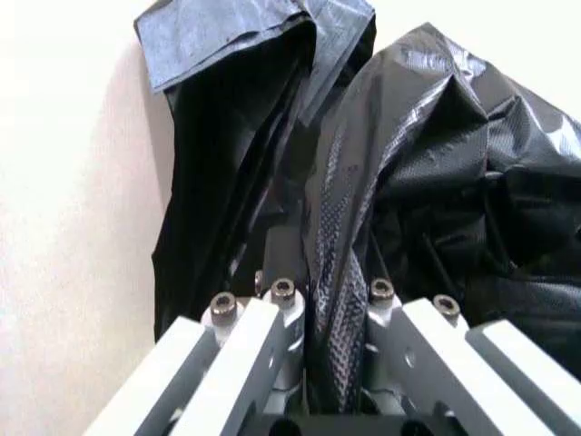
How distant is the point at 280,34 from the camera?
0.788ft

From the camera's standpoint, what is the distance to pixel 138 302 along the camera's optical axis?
37.6 centimetres

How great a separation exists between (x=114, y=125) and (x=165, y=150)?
54mm

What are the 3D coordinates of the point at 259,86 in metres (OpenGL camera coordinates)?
(-0.027, 0.091, -0.264)

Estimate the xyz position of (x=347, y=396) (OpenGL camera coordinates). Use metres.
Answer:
(0.017, -0.039, -0.087)

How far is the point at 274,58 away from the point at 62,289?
0.987 feet

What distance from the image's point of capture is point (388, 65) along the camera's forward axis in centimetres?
11.7

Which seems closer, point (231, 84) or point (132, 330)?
point (231, 84)

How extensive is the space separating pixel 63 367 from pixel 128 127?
0.765 ft

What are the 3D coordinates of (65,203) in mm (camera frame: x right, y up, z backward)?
(-235, 15, -306)

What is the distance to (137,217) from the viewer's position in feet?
1.134

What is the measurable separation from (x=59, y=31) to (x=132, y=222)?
155 millimetres

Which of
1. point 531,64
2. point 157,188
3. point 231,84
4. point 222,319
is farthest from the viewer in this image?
point 531,64

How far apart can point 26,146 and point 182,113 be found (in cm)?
16.6

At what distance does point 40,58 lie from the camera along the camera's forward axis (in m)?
0.266

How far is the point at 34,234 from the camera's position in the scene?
30.1cm

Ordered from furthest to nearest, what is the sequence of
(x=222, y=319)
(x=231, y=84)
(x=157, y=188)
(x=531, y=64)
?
(x=531, y=64), (x=157, y=188), (x=231, y=84), (x=222, y=319)

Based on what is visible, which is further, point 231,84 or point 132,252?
point 132,252

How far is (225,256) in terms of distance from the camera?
1.010 feet

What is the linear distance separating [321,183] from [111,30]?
0.289m

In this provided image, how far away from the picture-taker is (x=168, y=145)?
34.3 centimetres

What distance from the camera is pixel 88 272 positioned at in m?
0.336

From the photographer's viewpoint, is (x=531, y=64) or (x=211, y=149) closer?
(x=211, y=149)
